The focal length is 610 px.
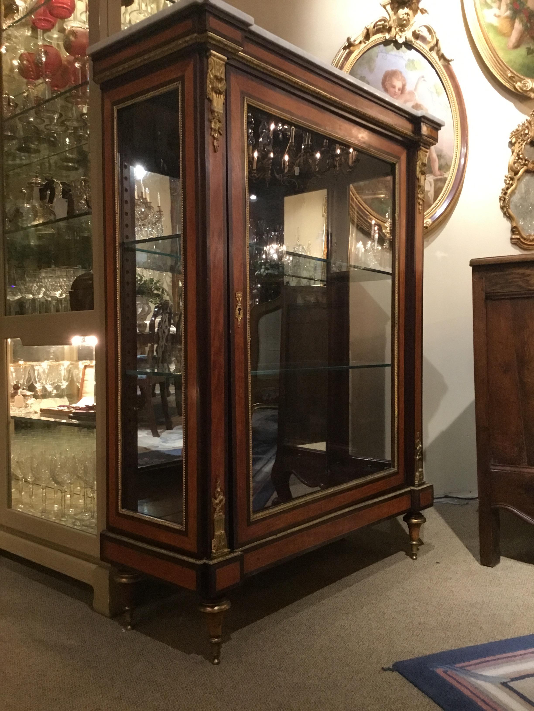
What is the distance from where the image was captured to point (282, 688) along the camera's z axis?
146 cm

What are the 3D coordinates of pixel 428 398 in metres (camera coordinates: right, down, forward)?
(0.83, 0.22, 3.12)

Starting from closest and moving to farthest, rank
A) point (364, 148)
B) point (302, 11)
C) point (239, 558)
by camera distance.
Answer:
point (239, 558)
point (364, 148)
point (302, 11)

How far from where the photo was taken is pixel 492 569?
221 cm

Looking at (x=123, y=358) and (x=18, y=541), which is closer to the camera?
(x=123, y=358)

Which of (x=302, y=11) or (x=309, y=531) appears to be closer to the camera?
(x=309, y=531)

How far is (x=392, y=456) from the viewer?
2248 millimetres

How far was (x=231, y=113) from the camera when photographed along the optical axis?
157 cm

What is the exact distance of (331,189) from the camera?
2188mm

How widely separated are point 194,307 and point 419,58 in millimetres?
2175

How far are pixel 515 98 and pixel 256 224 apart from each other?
6.12 feet

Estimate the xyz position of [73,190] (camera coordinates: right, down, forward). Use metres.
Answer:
(-0.68, -0.58, 2.12)

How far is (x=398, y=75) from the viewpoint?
119 inches

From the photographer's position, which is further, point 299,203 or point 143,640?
point 299,203

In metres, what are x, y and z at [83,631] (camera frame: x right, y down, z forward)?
(-0.53, 0.80, 1.76)

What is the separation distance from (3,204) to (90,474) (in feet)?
3.64

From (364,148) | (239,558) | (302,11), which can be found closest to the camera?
(239,558)

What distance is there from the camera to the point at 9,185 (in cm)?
233

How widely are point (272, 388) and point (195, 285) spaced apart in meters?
0.48

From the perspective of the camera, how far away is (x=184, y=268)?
1.58 m

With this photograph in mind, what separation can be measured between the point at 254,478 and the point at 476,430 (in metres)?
0.95

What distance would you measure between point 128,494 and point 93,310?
1.85 feet

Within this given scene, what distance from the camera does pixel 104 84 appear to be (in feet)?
5.78
